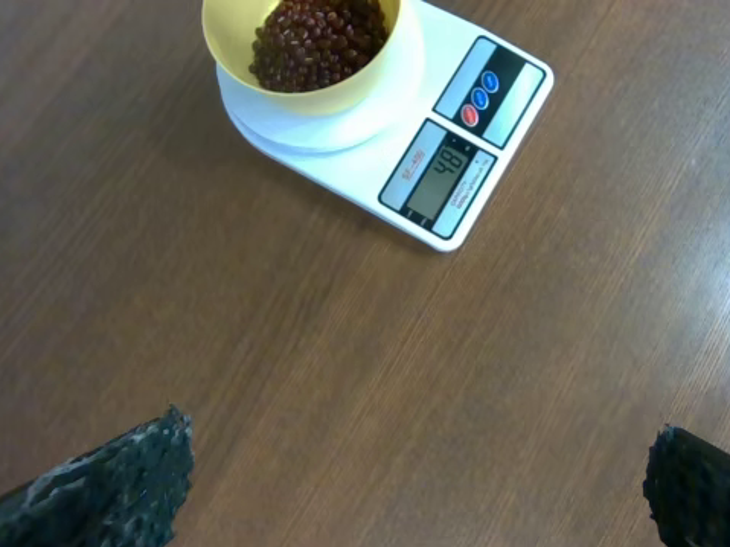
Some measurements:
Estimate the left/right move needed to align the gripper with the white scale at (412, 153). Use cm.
Left 1.0 centimetres.

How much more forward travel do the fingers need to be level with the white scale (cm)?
About 26.3 centimetres.

